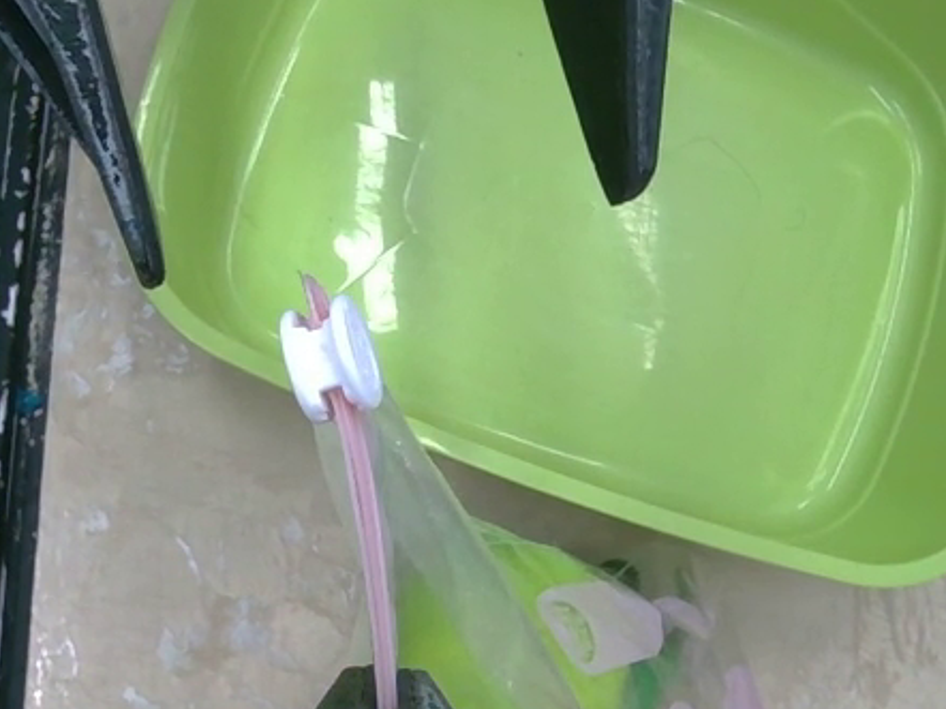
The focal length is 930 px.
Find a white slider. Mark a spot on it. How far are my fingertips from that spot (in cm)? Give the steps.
Where the fingertips would meet: at (389, 683), depth ≈ 14.6 cm
White slider: at (328, 354), depth ≈ 11.6 cm
Forward = object depth − fingertip depth = 11.6 − 14.6 = -3.0 cm
Right of the fingertips ≈ -0.7 cm
Down from the fingertips ≈ -4.8 cm
Total distance = √(forward² + right² + down²) = √((-3.0)² + (-0.7)² + (-4.8)²) = 5.7 cm
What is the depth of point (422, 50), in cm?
42.7
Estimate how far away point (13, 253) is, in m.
0.393
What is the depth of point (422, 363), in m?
0.405
